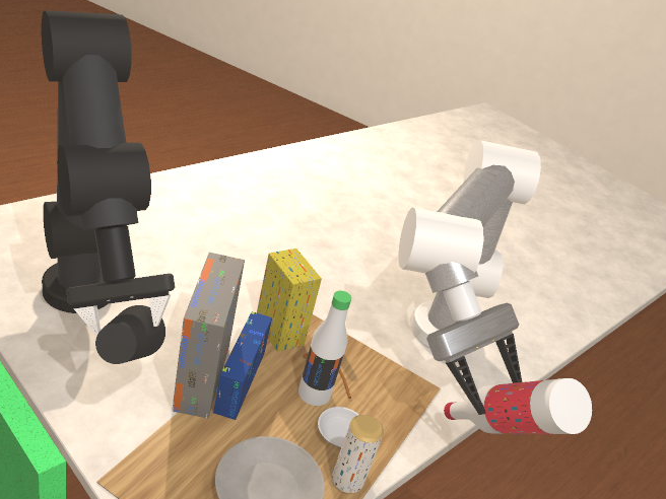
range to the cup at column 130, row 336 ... 95.5 centimetres.
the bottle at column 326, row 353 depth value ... 116.3 centimetres.
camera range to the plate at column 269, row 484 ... 107.9 centimetres.
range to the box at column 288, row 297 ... 125.1 centimetres.
